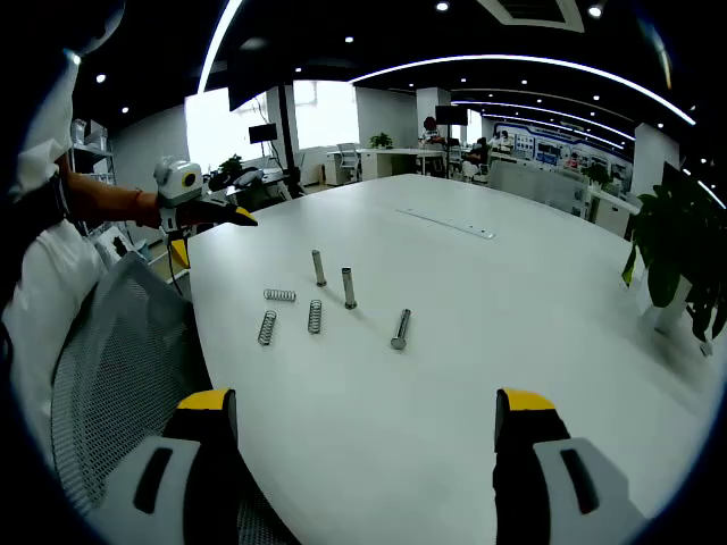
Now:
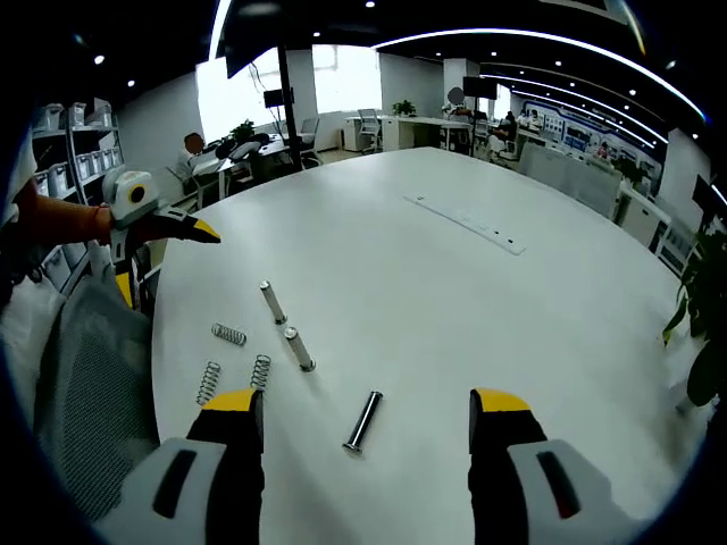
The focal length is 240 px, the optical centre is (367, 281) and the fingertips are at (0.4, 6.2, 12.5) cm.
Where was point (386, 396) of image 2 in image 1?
[414, 316]
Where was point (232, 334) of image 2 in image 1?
[283, 294]
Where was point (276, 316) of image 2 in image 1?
[319, 279]
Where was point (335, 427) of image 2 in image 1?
[380, 336]
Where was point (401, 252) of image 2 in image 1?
[402, 241]
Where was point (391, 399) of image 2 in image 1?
[418, 320]
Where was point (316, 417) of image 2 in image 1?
[364, 332]
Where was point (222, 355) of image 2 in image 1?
[276, 310]
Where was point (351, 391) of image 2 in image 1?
[387, 315]
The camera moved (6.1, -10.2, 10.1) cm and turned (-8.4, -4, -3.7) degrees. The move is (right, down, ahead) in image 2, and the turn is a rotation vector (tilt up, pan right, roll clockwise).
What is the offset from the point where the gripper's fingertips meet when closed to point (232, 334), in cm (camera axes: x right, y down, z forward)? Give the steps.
In image 1: (283, 294)
Lens distortion: too large to triangulate
Depth ~ 25.0 cm
Right of the camera ~ -16.2 cm
Down from the camera ~ 6.3 cm
Offset = (right, down, depth) - fingertips = (-16.2, 6.3, 25.0) - (0.4, 6.2, 12.5) = (-16.6, 0.1, 12.5) cm
Would the fingertips close on that exact spot? no
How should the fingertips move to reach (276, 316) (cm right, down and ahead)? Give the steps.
In image 1: (319, 279)
Lens distortion: small
Without the rotation = (319, 279) rotated by (8.4, 4, 3.7) degrees = (337, 241)
Shift in y = 241 - 316 = -75 px
Pixels from centre = 241 - 281 = -40 px
Depth = (focal length * move down - pixels from centre * move ahead) / shift = (240 * (-10.2) - (-40) * 10.1) / (-75) = (-2448 - (-404)) / (-75) = -2044 / (-75) = 27.3 cm
Right of the camera ~ -11.0 cm
Down from the camera ~ 4.2 cm
Offset = (right, down, depth) - fingertips = (-11.0, 4.2, 27.3) - (0.4, 6.2, 12.5) = (-11.4, -2.0, 14.8) cm
Would the fingertips close on that exact spot? no
